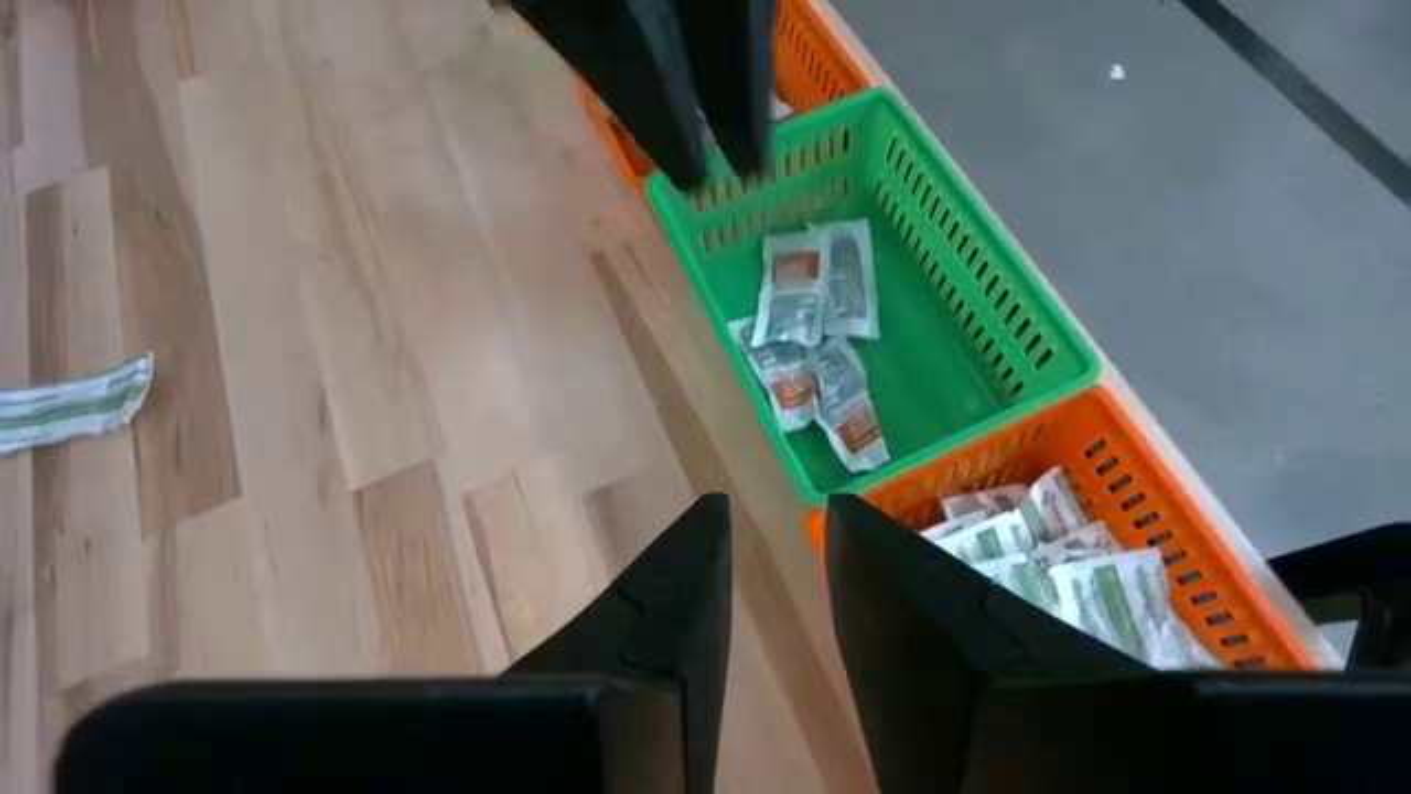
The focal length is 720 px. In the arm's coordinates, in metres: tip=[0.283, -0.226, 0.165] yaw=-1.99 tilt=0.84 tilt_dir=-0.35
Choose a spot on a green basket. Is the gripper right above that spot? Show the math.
Green basket: at (982, 353)
Spot straight below the gripper: (785, 664)
Gap right in the picture: about 0.084 m
Gap up in the picture: about 0.118 m
Picture right, in the arm's axes = (cos(yaw), sin(yaw)) = (cos(-1.99), sin(-1.99)) = (-0.407, -0.913)
Picture up, in the arm's axes = (-sin(yaw), cos(yaw)) = (0.913, -0.407)
Move = gap right * picture right + gap up * picture up = 0.084 * (-0.407, -0.913) + 0.118 * (0.913, -0.407) = (0.074, -0.125) m
Goal = tip + move = (0.283, -0.226) + (0.074, -0.125) = (0.357, -0.351) m
Length of the move = sqrt(0.074^2 + (-0.125)^2) = 0.145 m
Lined up (within 0.02 m)? 0.145 >= 0.02, so no
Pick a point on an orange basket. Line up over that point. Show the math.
Orange basket: at (1081, 437)
Spot straight below the gripper: (785, 664)
Gap right in the picture: about 0.106 m
Gap up in the picture: about 0.069 m
Picture right, in the arm's axes = (cos(yaw), sin(yaw)) = (cos(-1.99), sin(-1.99)) = (-0.407, -0.913)
Picture up, in the arm's axes = (-sin(yaw), cos(yaw)) = (0.913, -0.407)
Move = gap right * picture right + gap up * picture up = 0.106 * (-0.407, -0.913) + 0.069 * (0.913, -0.407) = (0.020, -0.125) m
Goal = tip + move = (0.283, -0.226) + (0.020, -0.125) = (0.303, -0.351) m
Length of the move = sqrt(0.020^2 + (-0.125)^2) = 0.127 m
Lined up already (within 0.02 m)? 0.127 >= 0.02, so no
